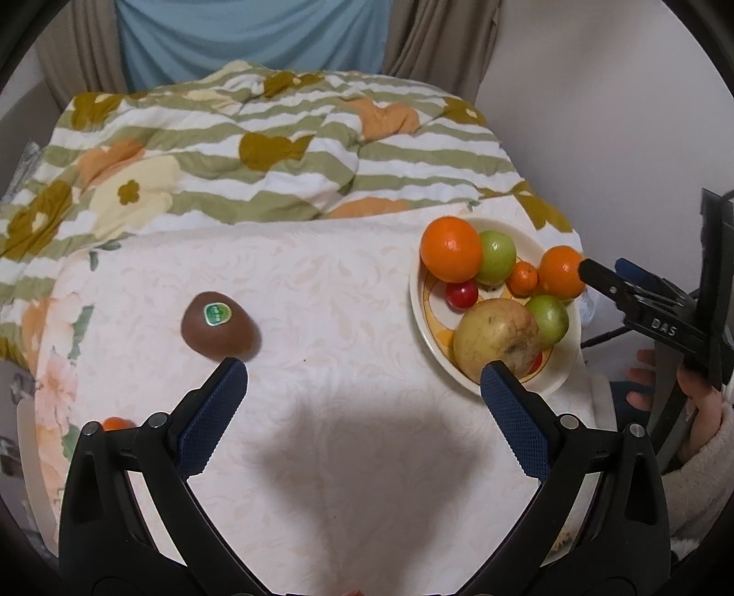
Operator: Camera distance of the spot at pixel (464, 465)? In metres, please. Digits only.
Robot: 0.192
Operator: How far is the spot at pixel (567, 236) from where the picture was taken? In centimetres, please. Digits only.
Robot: 47.2
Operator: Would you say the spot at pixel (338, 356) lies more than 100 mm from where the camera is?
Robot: Yes
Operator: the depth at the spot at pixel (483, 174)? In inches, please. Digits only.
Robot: 26.6
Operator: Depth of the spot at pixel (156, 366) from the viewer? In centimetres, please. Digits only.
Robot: 19.5
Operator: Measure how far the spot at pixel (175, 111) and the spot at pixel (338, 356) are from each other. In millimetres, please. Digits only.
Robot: 835
